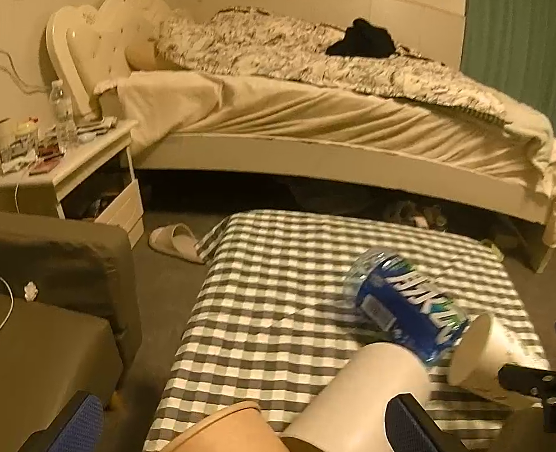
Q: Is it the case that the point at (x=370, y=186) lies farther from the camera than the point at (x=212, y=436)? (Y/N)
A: Y
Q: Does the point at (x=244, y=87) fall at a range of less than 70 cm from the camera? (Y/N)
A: N
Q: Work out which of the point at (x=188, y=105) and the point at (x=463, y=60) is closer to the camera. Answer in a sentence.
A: The point at (x=188, y=105) is nearer the lens.
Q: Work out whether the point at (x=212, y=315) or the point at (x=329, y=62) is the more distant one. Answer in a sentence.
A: That would be the point at (x=329, y=62).
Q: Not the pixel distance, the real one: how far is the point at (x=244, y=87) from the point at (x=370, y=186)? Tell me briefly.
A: Straight line: 67.6 cm.
